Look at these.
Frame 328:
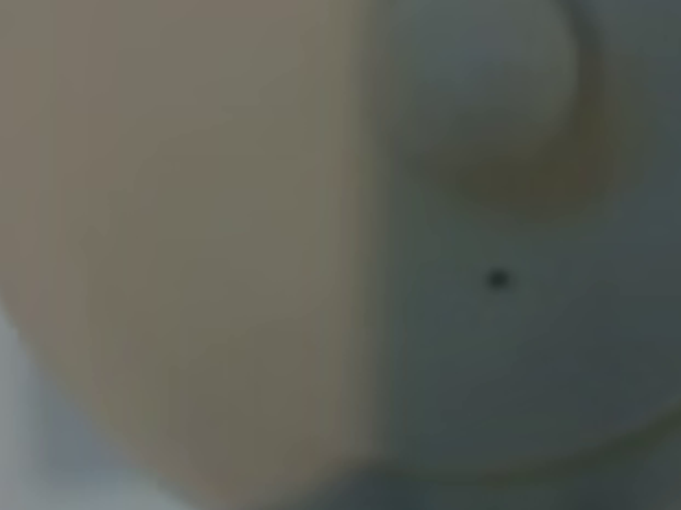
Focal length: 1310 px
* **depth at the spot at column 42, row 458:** 21.2cm
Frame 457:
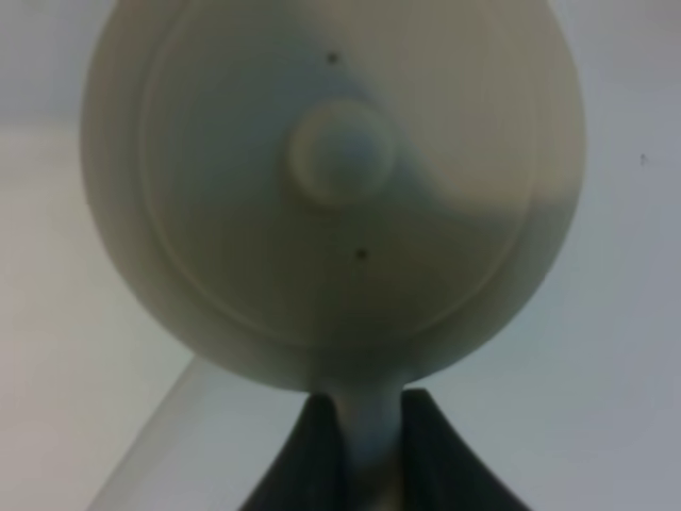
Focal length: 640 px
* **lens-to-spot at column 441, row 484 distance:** 8.4cm
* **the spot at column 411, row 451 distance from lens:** 9.7cm
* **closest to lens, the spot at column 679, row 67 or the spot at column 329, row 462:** the spot at column 329, row 462
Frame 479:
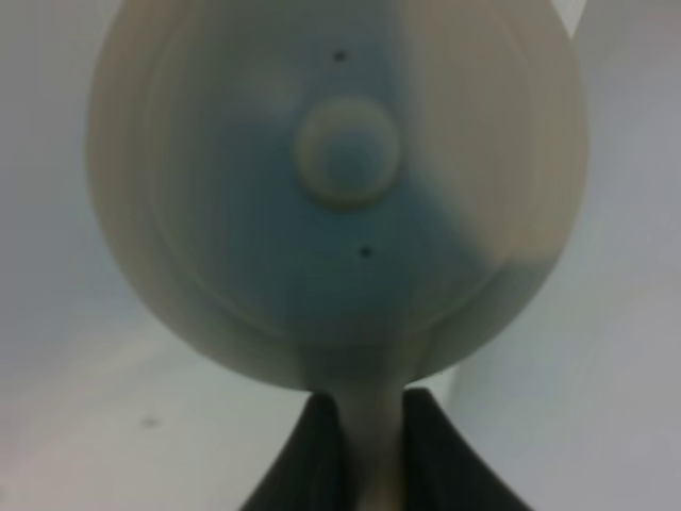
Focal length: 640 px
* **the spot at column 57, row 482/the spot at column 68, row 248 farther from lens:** the spot at column 57, row 482
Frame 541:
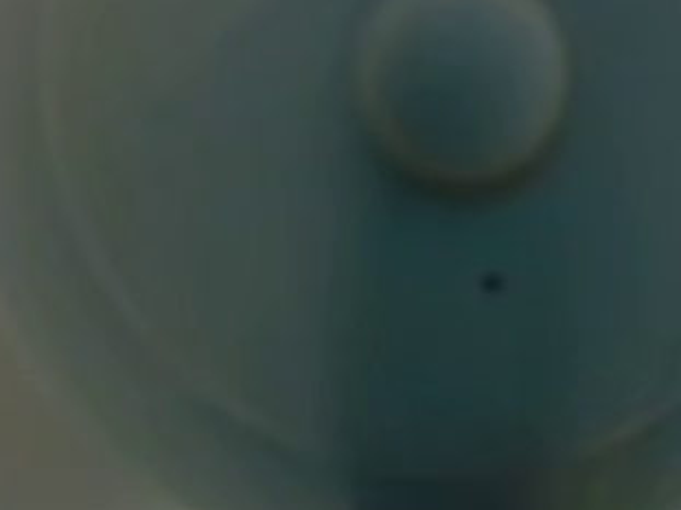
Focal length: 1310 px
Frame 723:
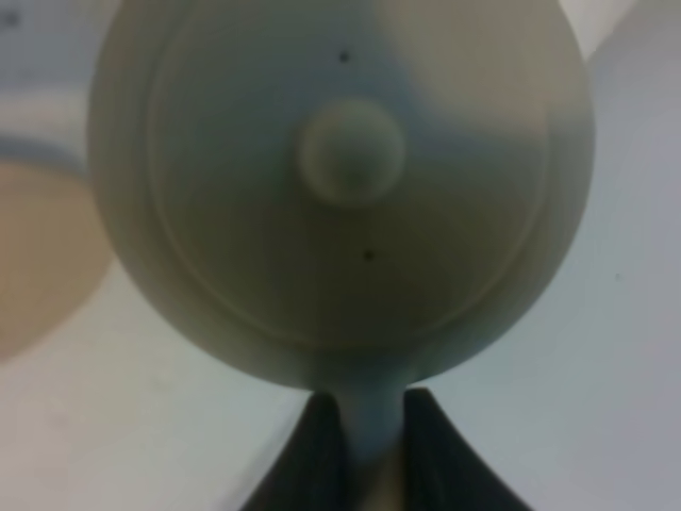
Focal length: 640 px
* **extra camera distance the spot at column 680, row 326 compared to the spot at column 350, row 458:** 27.5cm
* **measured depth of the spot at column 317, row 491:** 8.4cm
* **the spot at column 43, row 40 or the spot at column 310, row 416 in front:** the spot at column 310, row 416
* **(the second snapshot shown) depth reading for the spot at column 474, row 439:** 29.7cm
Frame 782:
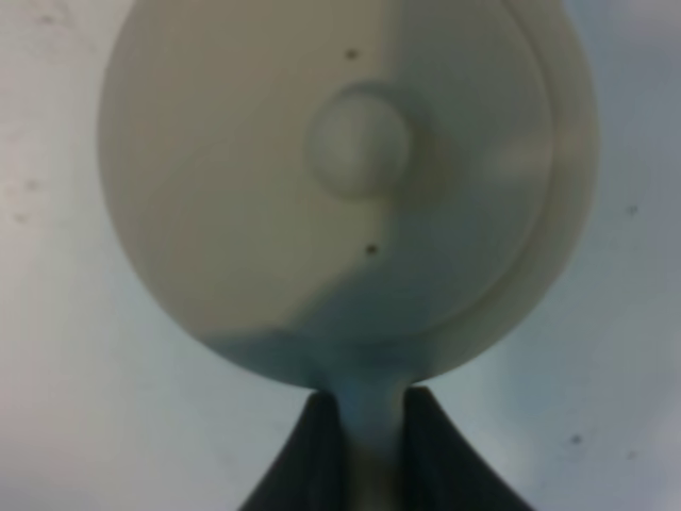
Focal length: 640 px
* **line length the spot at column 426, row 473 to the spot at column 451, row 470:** 0.5cm
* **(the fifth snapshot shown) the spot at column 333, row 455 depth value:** 9.5cm
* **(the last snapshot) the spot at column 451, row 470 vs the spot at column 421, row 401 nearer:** the spot at column 451, row 470
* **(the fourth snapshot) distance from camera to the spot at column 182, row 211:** 15.2cm
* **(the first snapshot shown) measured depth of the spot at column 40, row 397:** 20.9cm
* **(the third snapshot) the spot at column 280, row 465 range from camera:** 8.9cm
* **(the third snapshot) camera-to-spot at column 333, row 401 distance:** 11.1cm
